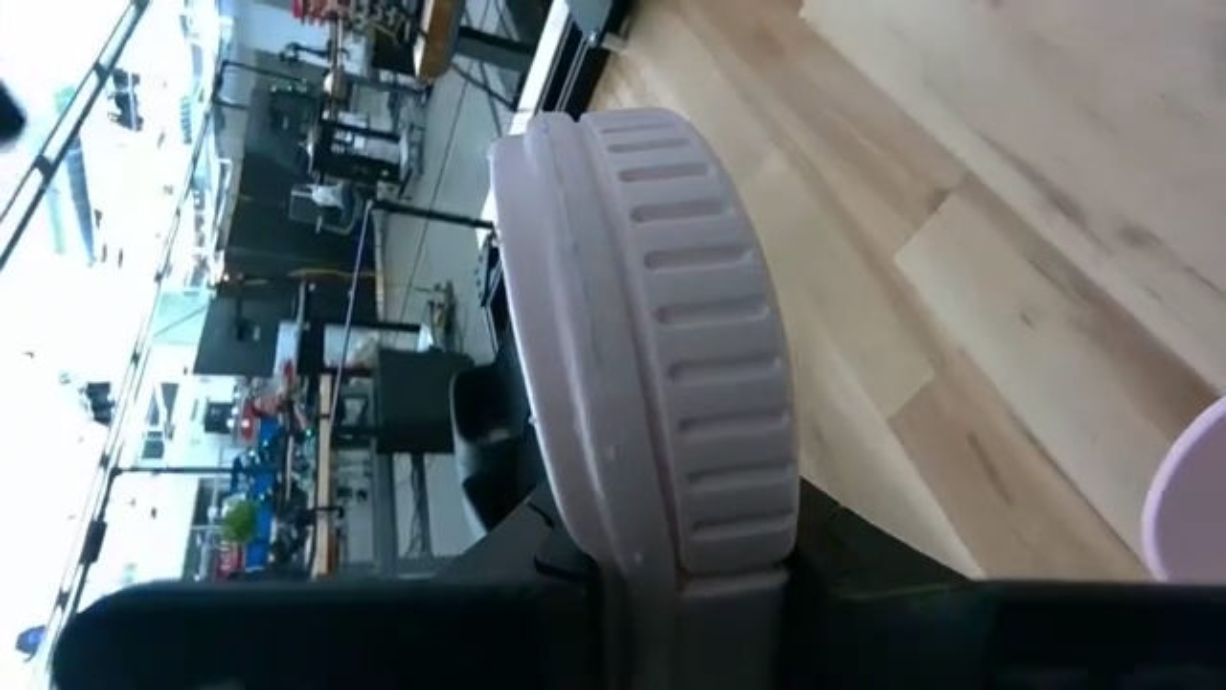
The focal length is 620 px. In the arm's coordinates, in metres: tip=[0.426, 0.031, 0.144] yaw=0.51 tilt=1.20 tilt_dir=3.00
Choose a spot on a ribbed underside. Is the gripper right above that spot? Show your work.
Ribbed underside: pixel (692, 345)
Going straight down, the gripper lands at: (1141, 474)
Offset right in the image ≈ 0.040 m (as if seen from straight overhead; perspective puts the point's pixel left of the landing spot)
Offset up in the image ≈ 0.008 m
Image right, in the arm's axes = (cos(yaw), sin(yaw)) = (cos(0.51), sin(0.51)) = (0.873, 0.488)
Image up, in the arm's axes = (-sin(yaw), cos(yaw)) = (-0.488, 0.873)
Move = offset right × image right + offset up × image up = 0.040 × (0.873, 0.488) + 0.008 × (-0.488, 0.873) = (0.031, 0.027) m
Goal = tip + move = (0.426, 0.031) + (0.031, 0.027) = (0.457, 0.058) m
Length of the move = √(0.031² + 0.027²) = 0.041 m
Lined up (within 0.02 m)? 0.041 ≥ 0.02, so no
